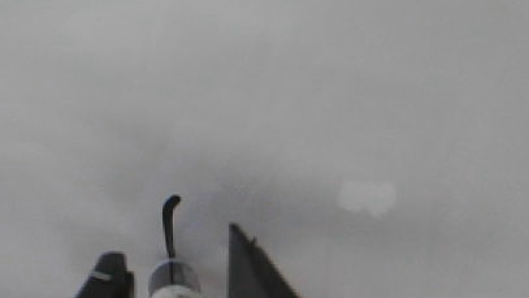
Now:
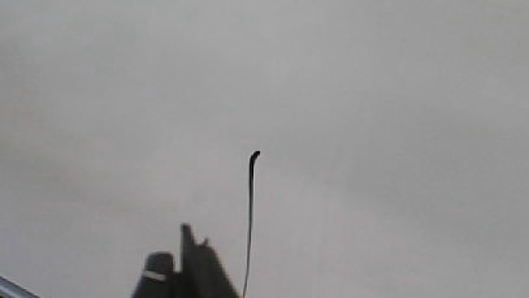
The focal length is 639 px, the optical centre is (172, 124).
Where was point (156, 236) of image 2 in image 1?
out of view
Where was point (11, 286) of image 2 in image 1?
out of view
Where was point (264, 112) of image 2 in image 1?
[165, 128]
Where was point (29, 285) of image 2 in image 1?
out of view
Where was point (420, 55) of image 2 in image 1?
out of view
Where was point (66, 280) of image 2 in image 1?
out of view
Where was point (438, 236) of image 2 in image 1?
out of view
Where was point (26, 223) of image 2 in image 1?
out of view
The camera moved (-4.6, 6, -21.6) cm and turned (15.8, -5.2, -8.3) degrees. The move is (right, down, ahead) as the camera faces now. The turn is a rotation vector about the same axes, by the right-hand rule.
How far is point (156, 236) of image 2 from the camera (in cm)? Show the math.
Match in image 1: out of view, so can't triangulate
Depth ≈ 46.1 cm
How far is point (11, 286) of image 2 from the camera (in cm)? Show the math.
Match in image 1: out of view, so can't triangulate
Depth ≈ 55.3 cm
